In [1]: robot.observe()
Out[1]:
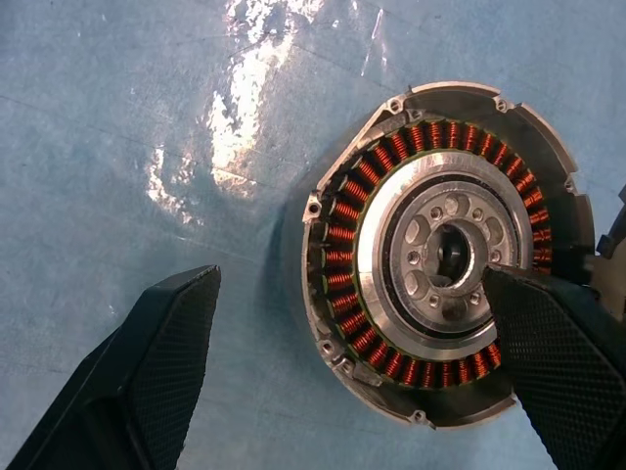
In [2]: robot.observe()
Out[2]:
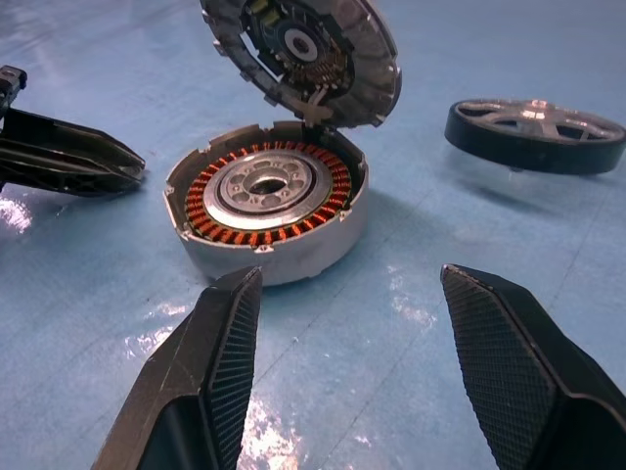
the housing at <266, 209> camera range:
174 millimetres.
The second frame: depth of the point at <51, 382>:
156 millimetres.
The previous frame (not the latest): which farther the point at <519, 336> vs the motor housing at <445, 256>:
The motor housing at <445, 256>.
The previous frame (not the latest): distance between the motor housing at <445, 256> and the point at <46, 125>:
124 millimetres.
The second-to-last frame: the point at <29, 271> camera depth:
111 millimetres.
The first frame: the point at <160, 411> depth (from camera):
66 millimetres.
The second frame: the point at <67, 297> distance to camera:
187 millimetres.
